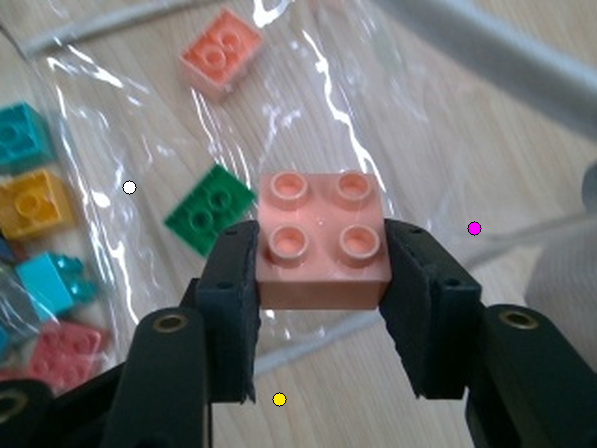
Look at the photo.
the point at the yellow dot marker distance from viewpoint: 24.1 cm.
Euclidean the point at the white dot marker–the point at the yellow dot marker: 15.8 cm.
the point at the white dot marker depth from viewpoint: 24.9 cm.
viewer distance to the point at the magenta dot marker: 27.5 cm.
